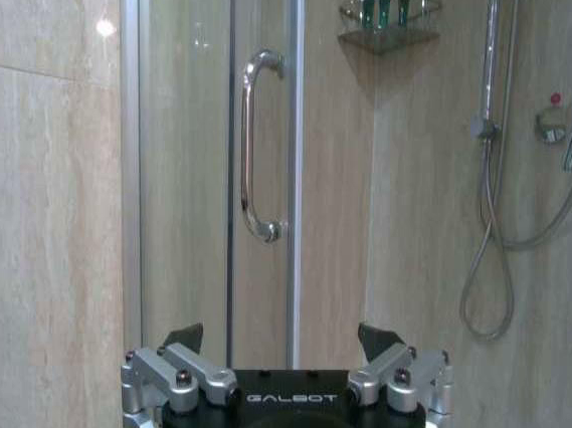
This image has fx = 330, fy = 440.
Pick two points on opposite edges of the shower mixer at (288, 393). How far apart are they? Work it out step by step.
Actual size ≈ 15.8 cm
Edges: (122, 393), (451, 393)
Size in pixels = 451 - 122 = 329 px
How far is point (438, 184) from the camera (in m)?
1.00
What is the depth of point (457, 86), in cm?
95.6
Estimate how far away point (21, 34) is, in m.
0.55
